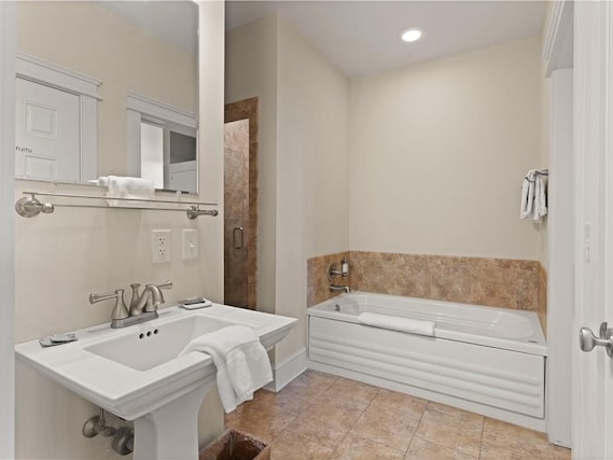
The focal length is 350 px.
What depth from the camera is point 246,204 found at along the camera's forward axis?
9.48ft

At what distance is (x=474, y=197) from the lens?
9.79 ft

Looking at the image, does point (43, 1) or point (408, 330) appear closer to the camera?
point (43, 1)

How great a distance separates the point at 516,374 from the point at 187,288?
1953 mm

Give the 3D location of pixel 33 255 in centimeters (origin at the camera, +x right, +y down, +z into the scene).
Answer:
(-85, 8, 112)

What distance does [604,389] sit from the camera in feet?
2.88

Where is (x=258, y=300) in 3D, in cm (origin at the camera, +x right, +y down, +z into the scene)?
(-36, 52, 262)

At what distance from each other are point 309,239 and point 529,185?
5.33ft

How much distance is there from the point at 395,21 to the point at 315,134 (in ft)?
3.32

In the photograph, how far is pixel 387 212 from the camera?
338 cm

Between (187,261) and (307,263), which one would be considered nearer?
(187,261)

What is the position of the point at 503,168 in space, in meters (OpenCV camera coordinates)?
(1.63, -0.51, 2.85)

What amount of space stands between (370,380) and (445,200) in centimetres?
167

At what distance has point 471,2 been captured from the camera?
231 centimetres

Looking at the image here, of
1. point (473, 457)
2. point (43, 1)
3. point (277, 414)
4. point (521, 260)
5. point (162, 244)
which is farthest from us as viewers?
point (521, 260)

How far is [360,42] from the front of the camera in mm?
2837

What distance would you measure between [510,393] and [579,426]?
3.42ft

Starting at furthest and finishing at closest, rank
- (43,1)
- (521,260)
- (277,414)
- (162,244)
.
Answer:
(521,260) → (277,414) → (162,244) → (43,1)

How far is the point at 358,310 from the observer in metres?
3.34

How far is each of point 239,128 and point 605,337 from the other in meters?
2.83

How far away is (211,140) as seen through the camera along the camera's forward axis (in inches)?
67.5

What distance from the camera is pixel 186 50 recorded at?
5.23 feet
